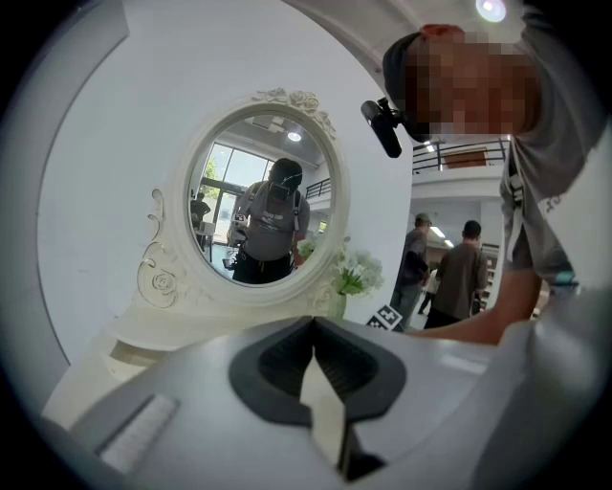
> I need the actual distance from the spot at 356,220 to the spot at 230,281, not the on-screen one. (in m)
0.514 m
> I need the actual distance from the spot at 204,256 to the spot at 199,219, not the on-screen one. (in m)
0.098 m
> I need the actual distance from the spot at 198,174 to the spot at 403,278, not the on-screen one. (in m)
1.818 m
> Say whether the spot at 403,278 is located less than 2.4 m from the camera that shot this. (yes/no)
yes
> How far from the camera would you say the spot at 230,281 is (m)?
0.384 m
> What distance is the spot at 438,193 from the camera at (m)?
1.906 m
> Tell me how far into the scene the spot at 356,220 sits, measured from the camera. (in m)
0.586 m
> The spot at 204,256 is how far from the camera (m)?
0.338 m
